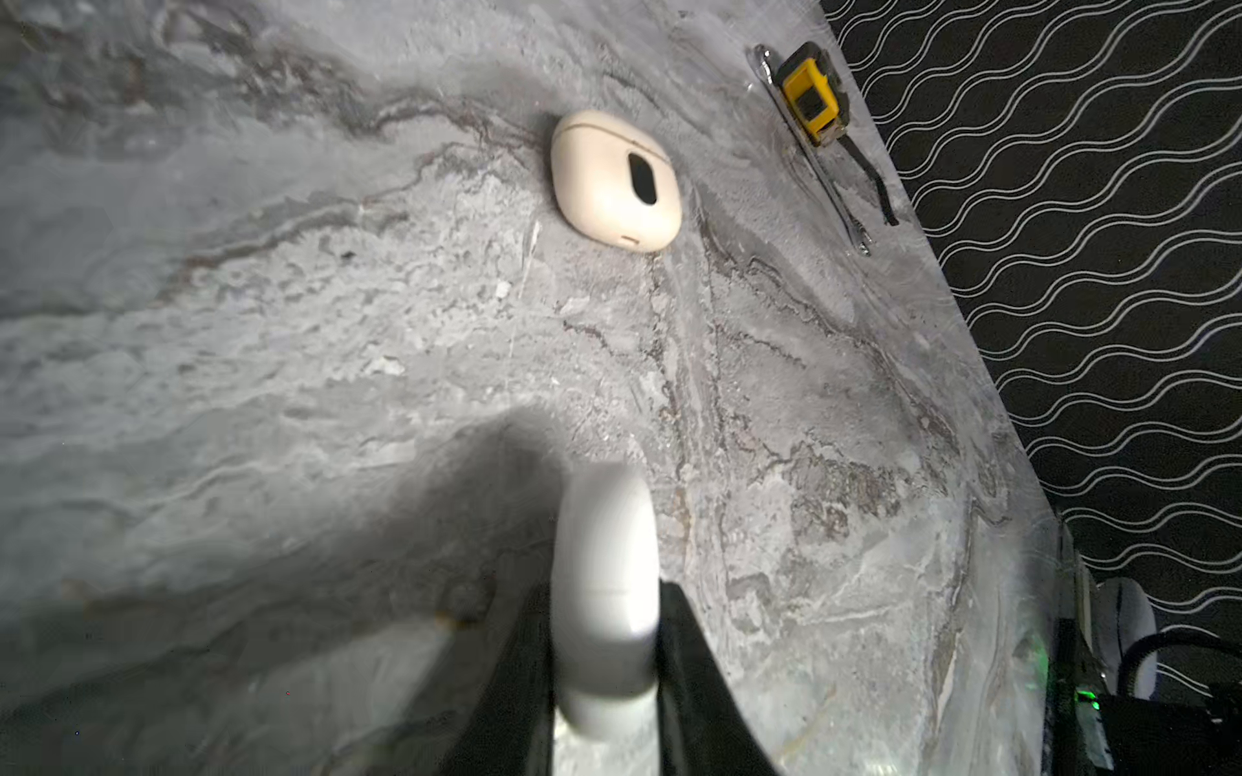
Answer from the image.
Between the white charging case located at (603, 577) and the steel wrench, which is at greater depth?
steel wrench
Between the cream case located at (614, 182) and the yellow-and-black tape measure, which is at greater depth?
yellow-and-black tape measure
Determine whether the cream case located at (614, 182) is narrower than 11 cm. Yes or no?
Yes.
